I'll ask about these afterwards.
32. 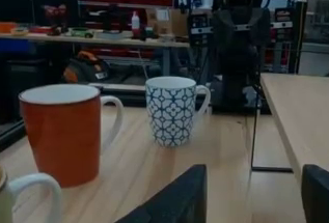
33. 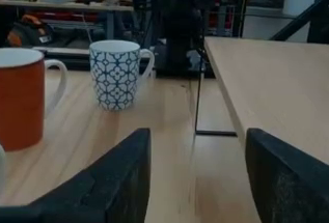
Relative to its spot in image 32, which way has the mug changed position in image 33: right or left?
Left
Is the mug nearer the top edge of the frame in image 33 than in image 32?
Yes
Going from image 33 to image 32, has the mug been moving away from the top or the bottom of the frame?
The top
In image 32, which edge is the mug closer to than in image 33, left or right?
Right
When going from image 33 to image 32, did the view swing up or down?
Up
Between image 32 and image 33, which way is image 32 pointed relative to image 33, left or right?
Left
